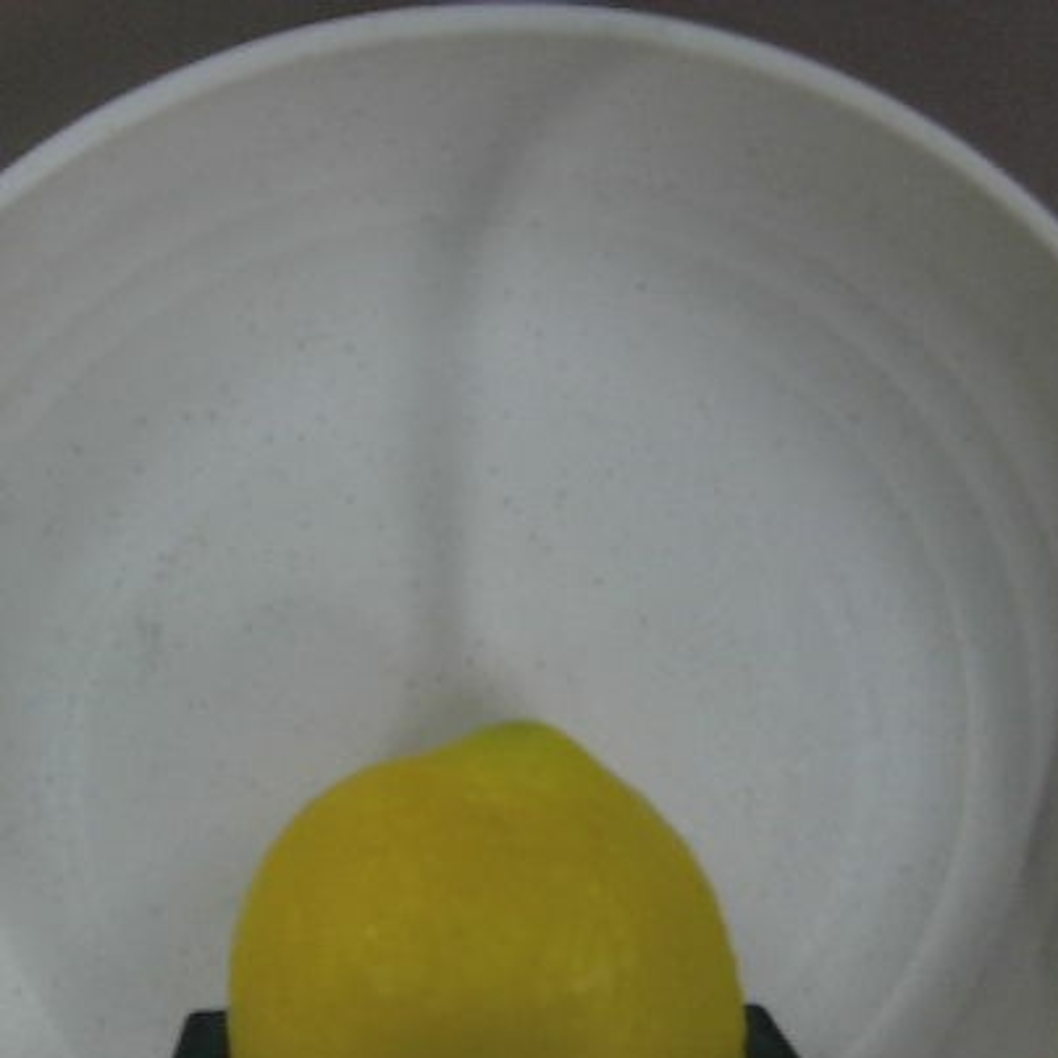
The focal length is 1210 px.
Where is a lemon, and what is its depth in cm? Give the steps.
Position in the image: (486, 1017)
Edge pixels: (232, 991), (739, 991)
Apparent size = 739 − 232 = 507 px
True size ≈ 5.8 cm
Depth = focal length × true size / apparent size = 1210 × 5.8 / 507 = 13.8 cm
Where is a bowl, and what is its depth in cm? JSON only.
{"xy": [426, 374], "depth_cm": 16.3}
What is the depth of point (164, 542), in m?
0.17
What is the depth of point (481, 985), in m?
0.13
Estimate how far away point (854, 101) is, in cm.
13.9
